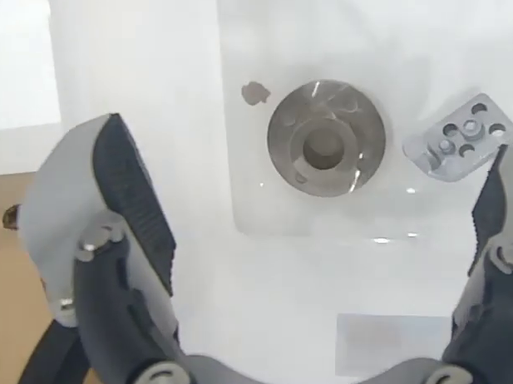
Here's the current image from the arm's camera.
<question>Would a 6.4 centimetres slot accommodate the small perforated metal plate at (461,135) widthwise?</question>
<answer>Yep</answer>
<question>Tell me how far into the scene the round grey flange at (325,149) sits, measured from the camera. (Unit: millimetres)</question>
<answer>189 millimetres</answer>
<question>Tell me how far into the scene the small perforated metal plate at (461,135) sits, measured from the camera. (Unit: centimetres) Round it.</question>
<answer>18 centimetres</answer>
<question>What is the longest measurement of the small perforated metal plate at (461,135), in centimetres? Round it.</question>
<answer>4 centimetres</answer>
